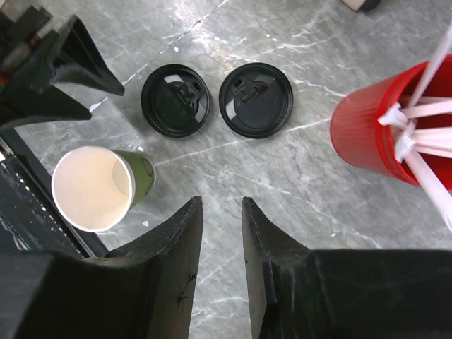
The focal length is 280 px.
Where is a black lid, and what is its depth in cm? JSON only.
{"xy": [174, 94], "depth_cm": 36.8}
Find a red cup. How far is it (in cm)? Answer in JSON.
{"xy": [363, 143], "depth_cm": 26.4}
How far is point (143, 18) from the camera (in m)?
0.37
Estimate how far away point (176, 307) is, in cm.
8.1
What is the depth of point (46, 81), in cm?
18.8
